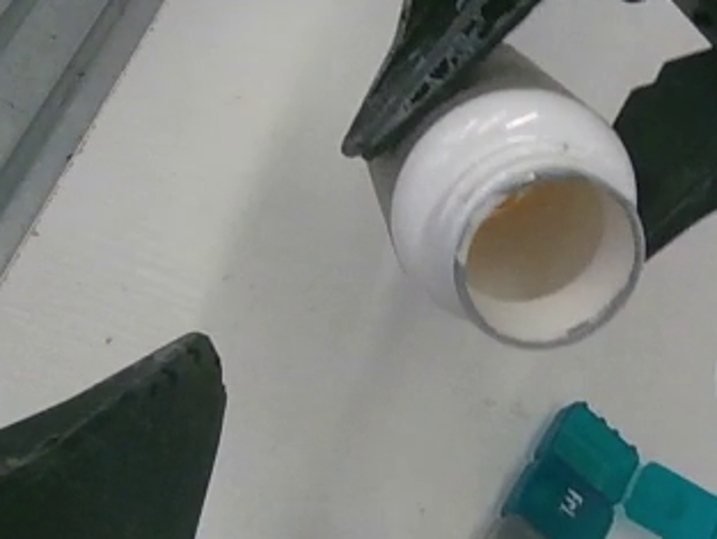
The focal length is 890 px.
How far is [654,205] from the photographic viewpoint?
18.3 centimetres

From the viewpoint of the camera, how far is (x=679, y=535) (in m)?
0.343

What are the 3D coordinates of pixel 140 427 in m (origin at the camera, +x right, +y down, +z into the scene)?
(-0.027, 0.020, 0.119)

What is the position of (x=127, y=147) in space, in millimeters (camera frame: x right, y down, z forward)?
(-88, -47, 357)

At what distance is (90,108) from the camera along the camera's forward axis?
0.361 meters

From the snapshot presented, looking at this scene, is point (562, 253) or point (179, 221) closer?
point (562, 253)

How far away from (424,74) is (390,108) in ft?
0.034

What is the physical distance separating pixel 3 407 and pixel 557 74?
0.297 metres

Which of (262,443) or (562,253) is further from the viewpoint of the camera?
(262,443)

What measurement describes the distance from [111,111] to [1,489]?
11.42 inches

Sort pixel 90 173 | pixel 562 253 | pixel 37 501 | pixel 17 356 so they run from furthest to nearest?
pixel 90 173 → pixel 17 356 → pixel 562 253 → pixel 37 501

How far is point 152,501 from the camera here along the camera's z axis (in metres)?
0.124

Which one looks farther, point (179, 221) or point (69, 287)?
point (179, 221)

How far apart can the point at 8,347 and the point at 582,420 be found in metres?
0.215

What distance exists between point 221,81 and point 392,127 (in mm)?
221

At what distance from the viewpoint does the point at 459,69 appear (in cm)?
16.9

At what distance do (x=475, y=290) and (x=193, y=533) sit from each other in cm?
6.1

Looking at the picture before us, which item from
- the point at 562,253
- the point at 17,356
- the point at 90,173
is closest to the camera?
the point at 562,253

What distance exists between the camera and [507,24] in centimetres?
16.4

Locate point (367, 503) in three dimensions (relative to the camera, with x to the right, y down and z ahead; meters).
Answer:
(0.004, 0.088, 0.339)

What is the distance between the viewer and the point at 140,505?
0.119 m

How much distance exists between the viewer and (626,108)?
0.718ft

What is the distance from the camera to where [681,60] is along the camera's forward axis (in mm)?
213
